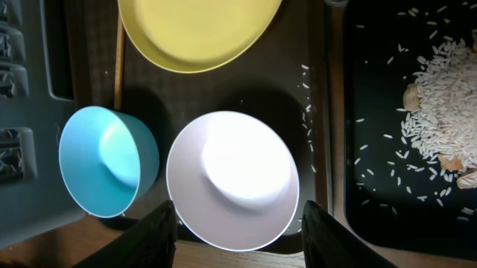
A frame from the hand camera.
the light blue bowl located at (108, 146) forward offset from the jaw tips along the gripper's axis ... 7.7 in
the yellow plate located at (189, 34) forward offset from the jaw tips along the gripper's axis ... 7.9 in
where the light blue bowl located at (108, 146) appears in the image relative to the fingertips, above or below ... above
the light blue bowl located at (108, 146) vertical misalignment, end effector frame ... down 2.8 in
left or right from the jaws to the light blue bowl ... left
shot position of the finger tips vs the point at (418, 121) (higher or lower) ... lower
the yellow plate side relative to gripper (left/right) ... left
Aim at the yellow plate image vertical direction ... up
